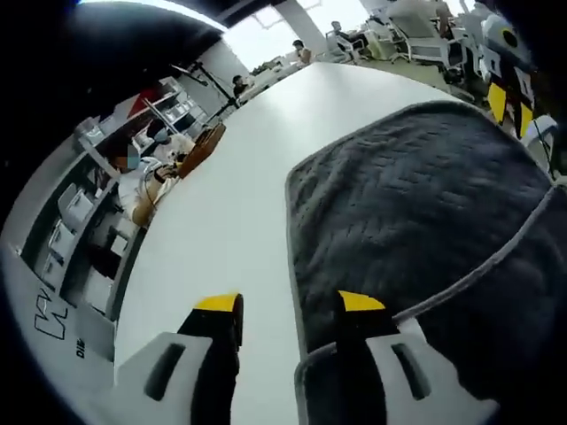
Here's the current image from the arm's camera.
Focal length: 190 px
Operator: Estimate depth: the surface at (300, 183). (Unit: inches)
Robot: around 10.2 inches
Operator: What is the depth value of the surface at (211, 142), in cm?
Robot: around 84.6 centimetres
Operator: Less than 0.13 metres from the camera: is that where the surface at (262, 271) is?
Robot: no
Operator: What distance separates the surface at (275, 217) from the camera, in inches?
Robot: around 10.1 inches
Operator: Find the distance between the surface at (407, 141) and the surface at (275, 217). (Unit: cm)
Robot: around 20.6 centimetres
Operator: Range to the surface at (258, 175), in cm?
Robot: around 36.4 centimetres
